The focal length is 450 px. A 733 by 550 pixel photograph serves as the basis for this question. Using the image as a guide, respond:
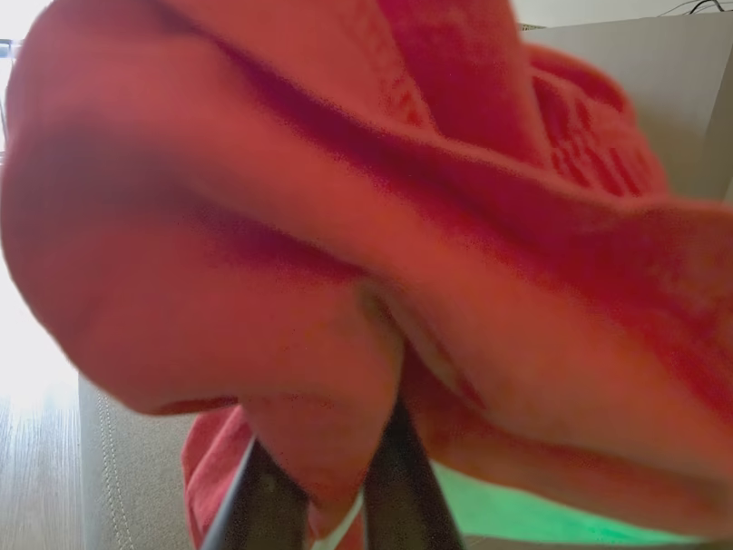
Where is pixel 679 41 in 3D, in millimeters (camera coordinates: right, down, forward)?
(749, -559, 1099)

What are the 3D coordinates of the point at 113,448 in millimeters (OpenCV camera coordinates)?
(-207, 143, 354)

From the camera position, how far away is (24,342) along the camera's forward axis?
3.506ft

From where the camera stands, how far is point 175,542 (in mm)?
277

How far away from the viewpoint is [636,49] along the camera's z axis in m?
1.172

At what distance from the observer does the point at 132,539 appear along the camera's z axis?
28.5 cm

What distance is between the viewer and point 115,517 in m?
0.304

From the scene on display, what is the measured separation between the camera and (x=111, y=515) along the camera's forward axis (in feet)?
1.005

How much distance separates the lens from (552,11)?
1636 mm

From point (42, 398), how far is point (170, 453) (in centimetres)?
77.5

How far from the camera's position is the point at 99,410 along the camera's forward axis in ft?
1.308

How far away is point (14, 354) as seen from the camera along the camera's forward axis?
1023 millimetres

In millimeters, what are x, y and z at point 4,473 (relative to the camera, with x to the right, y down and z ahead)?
(-608, 335, 704)
